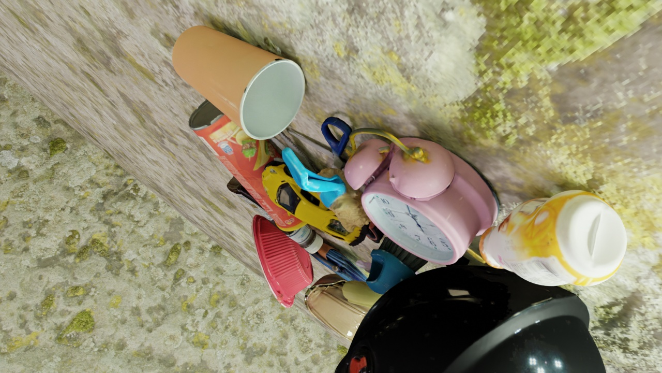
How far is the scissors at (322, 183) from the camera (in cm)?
64.5
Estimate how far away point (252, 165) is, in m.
0.619
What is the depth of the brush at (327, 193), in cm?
44.7
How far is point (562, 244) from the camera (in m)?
0.314
